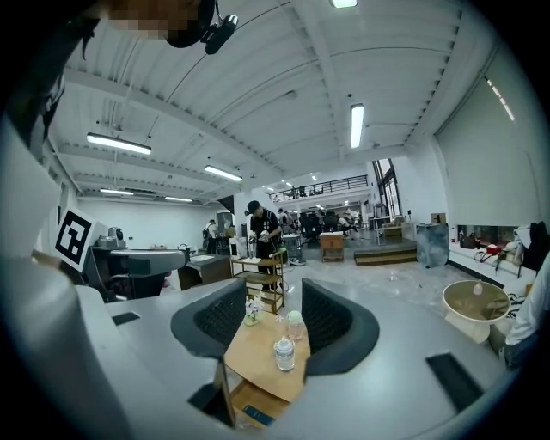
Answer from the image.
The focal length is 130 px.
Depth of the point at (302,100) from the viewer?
Approx. 1.50 metres
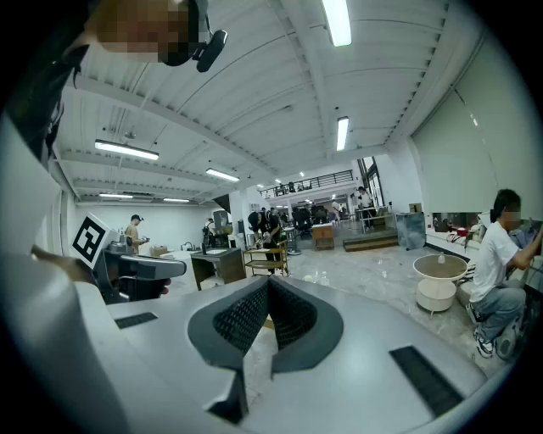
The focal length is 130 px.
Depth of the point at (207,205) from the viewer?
Approx. 5.66 metres
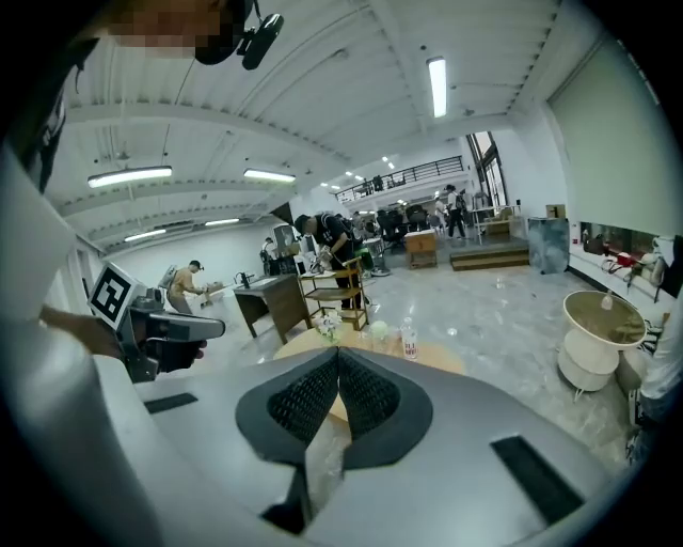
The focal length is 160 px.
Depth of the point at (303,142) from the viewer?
Approx. 2.25 metres
